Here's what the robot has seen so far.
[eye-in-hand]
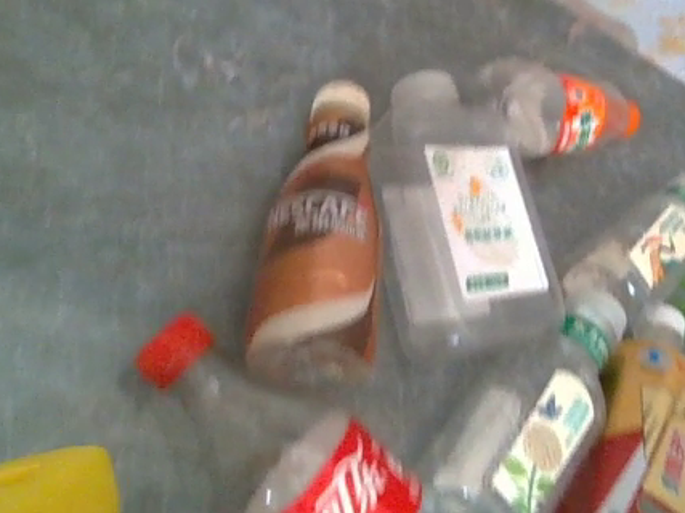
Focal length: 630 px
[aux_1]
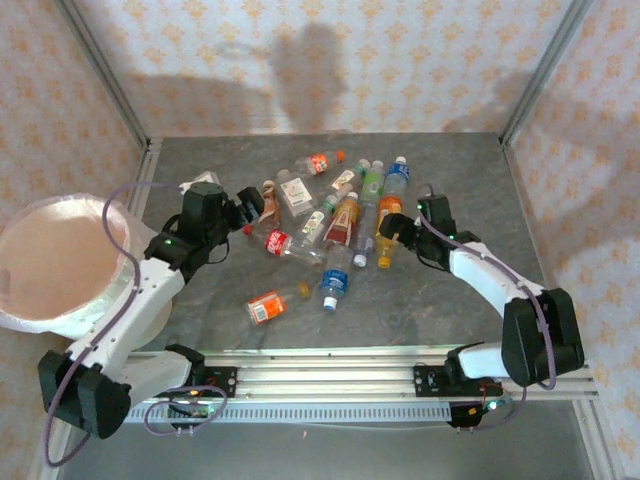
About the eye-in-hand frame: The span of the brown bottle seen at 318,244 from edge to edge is 0.054 meters.
